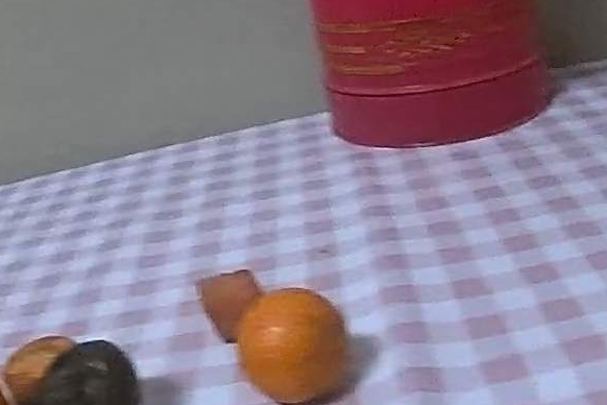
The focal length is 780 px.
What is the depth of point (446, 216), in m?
0.36
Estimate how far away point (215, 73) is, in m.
0.58
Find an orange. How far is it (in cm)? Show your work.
Position in the image: (290, 335)
Opposite edges: (285, 288), (299, 403)
Span in pixels = sqrt((299 - 285)^2 + (403 - 288)^2) = 116 px
Real span: about 3.7 cm
Depth = focal length * real span / span in pixels = 780 * 3.7 / 116 = 24.9 cm
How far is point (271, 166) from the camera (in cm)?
47.5
